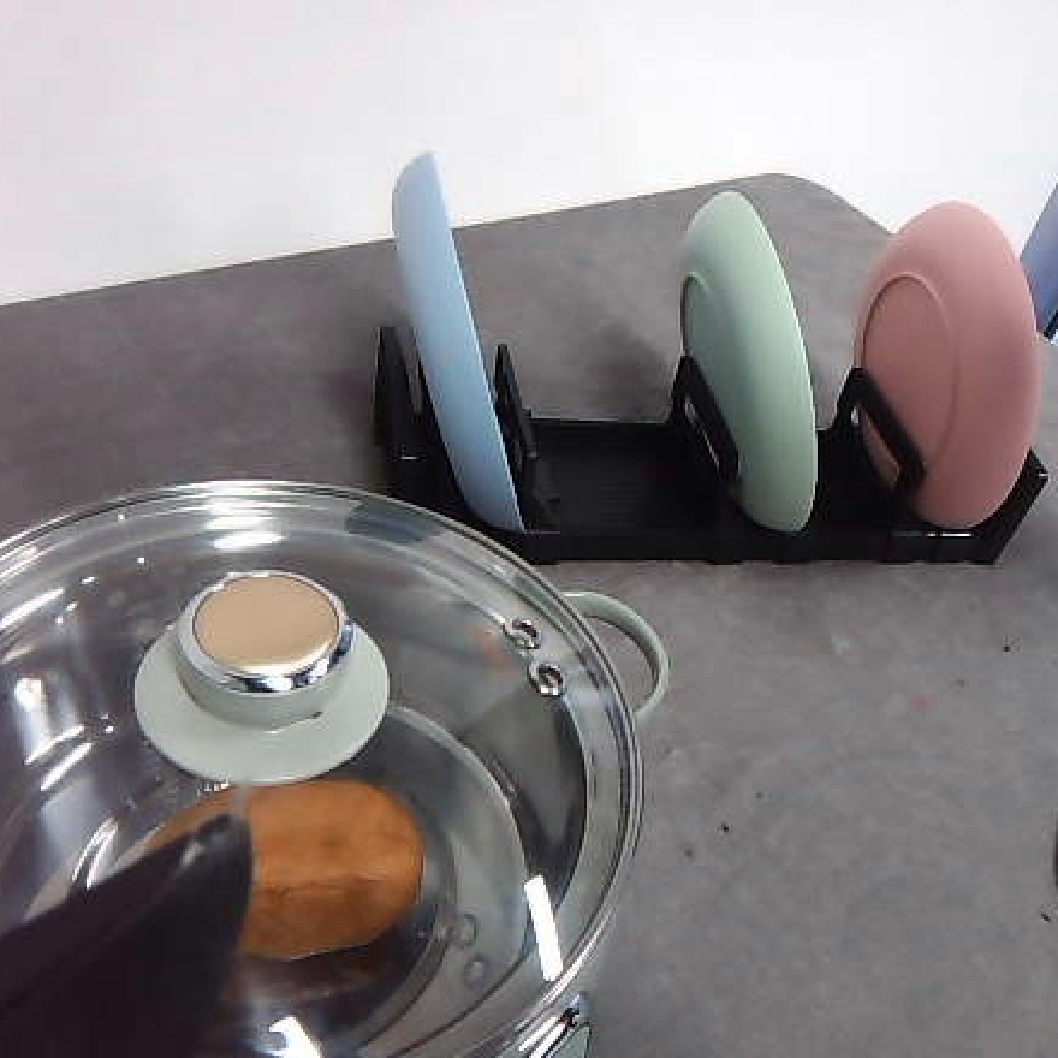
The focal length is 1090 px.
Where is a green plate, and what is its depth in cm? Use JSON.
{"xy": [741, 330], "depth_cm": 56.9}
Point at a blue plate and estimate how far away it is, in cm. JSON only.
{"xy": [421, 222], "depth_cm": 50.8}
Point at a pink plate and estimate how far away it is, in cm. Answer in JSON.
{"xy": [943, 335], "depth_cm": 63.5}
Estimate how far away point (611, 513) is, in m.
0.681
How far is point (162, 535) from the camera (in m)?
0.406
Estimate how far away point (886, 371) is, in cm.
71.7
